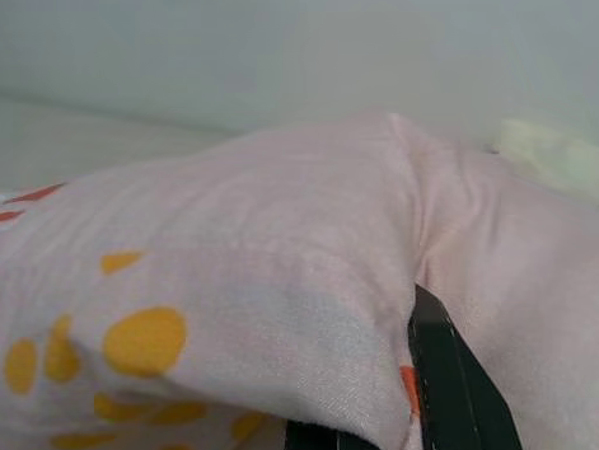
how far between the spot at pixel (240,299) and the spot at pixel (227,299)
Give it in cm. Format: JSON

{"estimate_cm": 0.2}

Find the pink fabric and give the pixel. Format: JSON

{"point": [351, 350]}

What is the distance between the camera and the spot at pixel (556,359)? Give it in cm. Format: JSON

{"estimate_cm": 8.9}

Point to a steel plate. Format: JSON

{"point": null}

